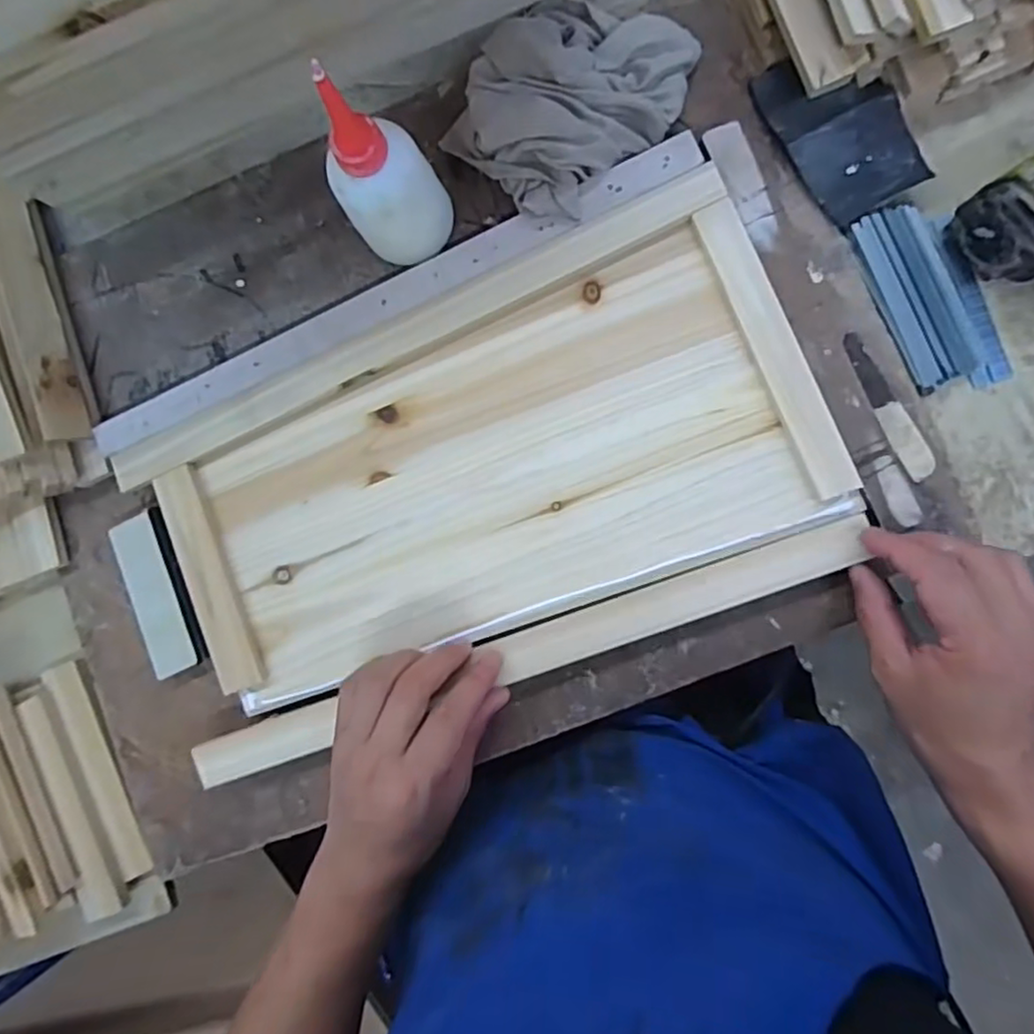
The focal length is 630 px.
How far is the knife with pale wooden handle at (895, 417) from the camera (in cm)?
41.2
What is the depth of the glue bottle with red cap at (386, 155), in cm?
37.5
